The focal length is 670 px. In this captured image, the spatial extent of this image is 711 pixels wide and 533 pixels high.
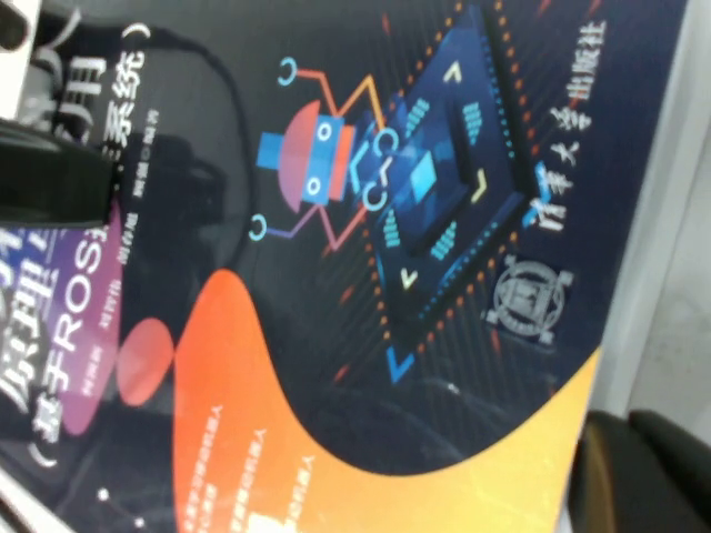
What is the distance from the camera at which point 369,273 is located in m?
0.139

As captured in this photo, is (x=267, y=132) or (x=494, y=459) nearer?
(x=494, y=459)

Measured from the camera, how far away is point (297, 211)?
152 mm

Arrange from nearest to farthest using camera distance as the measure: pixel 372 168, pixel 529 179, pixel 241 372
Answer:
1. pixel 529 179
2. pixel 372 168
3. pixel 241 372

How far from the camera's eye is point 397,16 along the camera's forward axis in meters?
0.139

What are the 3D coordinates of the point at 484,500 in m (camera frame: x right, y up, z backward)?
(0.024, -0.040, -0.122)

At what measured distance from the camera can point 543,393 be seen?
0.117 m

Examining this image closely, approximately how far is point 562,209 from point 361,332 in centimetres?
4.8

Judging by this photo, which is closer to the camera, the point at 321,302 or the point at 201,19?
the point at 321,302

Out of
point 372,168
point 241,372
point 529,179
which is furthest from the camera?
point 241,372

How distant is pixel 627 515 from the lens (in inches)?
3.27

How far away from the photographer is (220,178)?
0.555ft

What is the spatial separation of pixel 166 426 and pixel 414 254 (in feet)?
0.275

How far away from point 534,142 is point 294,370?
0.071 meters

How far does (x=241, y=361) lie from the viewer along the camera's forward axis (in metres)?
0.161

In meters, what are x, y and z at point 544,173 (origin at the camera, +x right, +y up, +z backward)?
(0.033, 0.019, -0.118)

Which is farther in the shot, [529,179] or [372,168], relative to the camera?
[372,168]

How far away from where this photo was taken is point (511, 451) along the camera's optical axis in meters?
0.120

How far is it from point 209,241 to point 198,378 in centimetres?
3.4

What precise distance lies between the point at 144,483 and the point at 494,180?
120 millimetres

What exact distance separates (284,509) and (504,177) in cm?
8.5

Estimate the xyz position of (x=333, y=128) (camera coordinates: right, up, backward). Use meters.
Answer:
(-0.004, 0.033, -0.147)

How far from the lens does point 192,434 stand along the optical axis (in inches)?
6.59
